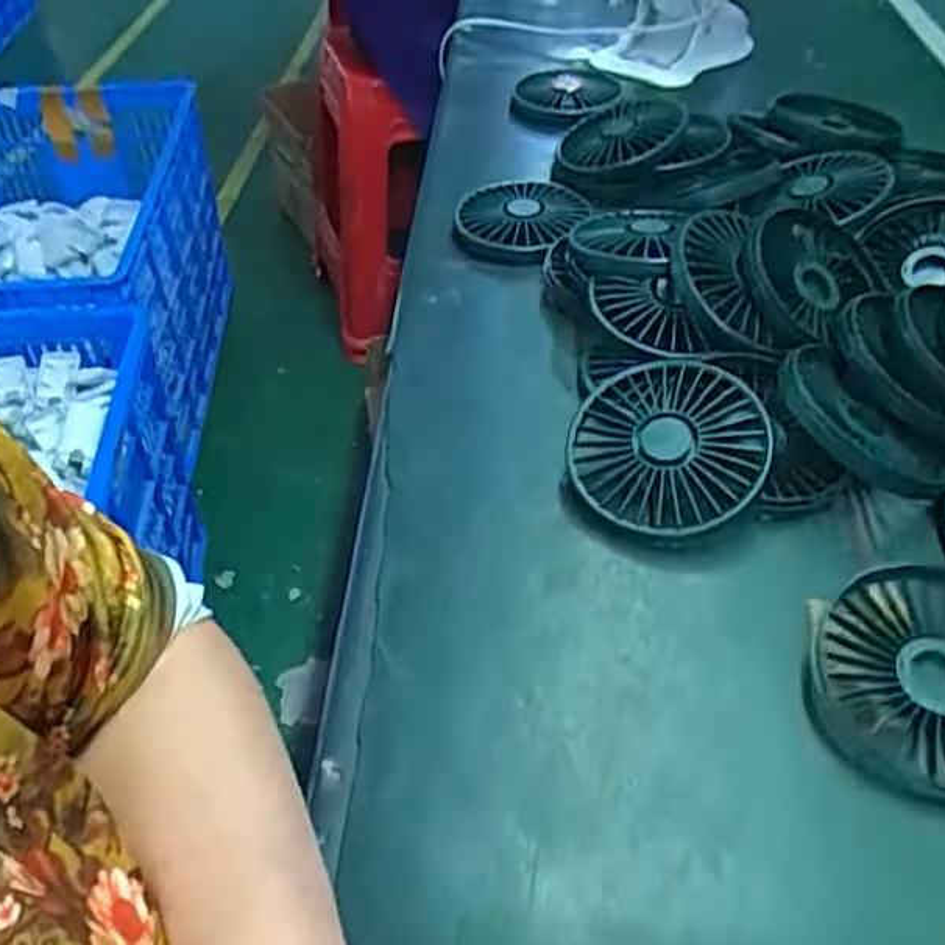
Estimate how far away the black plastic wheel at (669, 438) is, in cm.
42.3
